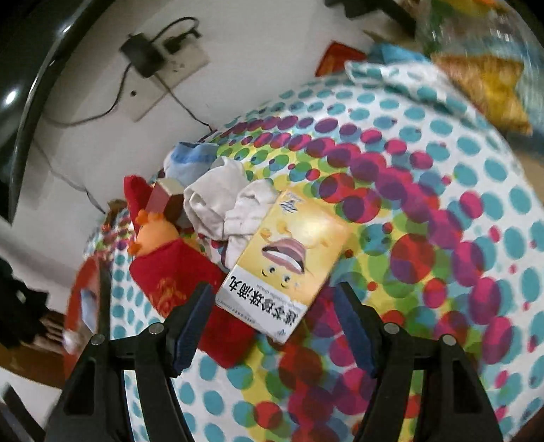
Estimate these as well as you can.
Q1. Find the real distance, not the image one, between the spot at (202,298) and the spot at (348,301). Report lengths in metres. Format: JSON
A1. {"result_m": 0.068}

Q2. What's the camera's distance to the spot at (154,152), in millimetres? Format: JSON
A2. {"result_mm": 371}

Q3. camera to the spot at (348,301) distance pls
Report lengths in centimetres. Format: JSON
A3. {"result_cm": 9.0}

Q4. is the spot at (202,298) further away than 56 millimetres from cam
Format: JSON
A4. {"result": true}

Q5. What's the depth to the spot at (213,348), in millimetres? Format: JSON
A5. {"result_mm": 131}

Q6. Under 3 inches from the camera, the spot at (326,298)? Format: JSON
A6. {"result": false}

